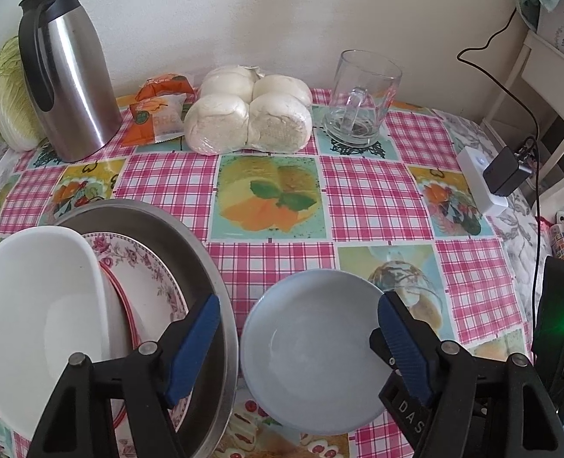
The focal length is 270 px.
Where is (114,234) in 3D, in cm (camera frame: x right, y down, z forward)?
(-13.2, 0.5, 17.8)

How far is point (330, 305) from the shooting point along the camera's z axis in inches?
7.64

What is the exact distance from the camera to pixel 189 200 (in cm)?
26.7

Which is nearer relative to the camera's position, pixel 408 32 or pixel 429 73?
pixel 408 32

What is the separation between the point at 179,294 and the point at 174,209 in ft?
0.421

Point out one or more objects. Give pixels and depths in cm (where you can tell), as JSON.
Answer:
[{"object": "tablecloth", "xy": [376, 198], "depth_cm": 28.6}, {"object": "black charger", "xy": [508, 172], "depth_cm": 24.5}, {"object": "white bowl", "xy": [36, 309]}, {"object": "flowered plate", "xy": [148, 279], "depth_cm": 18.0}]

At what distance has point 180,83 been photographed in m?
0.333

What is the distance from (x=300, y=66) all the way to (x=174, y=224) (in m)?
0.389

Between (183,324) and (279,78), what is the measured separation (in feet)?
0.973

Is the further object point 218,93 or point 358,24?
point 358,24

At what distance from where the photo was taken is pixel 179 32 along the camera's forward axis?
33.2cm

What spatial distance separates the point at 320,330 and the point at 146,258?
0.462 ft

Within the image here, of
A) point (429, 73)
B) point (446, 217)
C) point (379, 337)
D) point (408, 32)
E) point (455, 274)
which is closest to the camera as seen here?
point (379, 337)

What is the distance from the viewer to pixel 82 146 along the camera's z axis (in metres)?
0.283

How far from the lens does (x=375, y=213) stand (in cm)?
27.6

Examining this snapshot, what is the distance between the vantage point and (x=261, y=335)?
174 millimetres

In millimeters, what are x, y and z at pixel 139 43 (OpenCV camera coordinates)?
(-258, -324, 329)

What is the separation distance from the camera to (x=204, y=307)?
10.2cm
